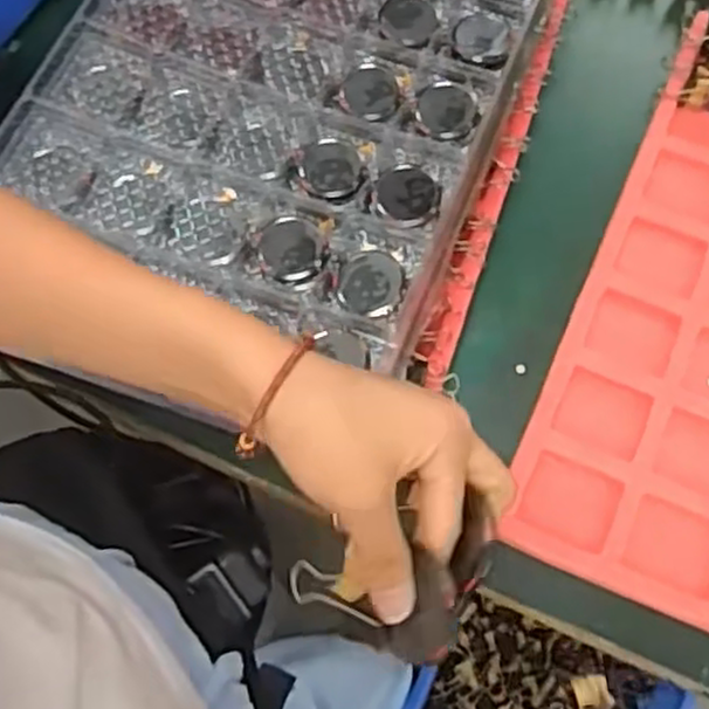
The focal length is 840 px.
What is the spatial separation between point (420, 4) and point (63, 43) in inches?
10.18

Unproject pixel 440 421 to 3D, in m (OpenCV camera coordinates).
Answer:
(0.036, 0.026, 0.335)

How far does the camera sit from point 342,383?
0.337 meters

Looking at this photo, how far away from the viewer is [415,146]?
0.587 metres

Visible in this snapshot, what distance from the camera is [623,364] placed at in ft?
2.022

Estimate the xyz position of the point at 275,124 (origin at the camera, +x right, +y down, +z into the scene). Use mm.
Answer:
(-52, -166, 612)

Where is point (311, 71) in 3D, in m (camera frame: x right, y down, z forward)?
(-0.028, -0.210, 0.624)

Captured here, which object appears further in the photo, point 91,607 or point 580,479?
point 580,479

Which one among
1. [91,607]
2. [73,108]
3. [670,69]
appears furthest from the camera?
[670,69]

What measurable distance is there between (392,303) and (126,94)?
25.2cm

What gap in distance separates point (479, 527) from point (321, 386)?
87 millimetres

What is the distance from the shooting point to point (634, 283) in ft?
2.080

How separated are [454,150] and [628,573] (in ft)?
1.045

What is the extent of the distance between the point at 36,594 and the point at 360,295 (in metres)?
0.249

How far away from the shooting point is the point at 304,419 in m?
0.331

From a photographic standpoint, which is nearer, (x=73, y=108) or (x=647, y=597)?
(x=647, y=597)

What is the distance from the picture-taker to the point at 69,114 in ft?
2.028

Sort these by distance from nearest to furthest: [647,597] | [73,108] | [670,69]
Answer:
1. [647,597]
2. [73,108]
3. [670,69]

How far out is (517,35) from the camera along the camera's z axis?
60.9 centimetres

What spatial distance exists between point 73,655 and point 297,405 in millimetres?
155

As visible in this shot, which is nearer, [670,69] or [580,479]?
[580,479]

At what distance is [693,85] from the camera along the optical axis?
0.658 m

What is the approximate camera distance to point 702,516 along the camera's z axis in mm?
574
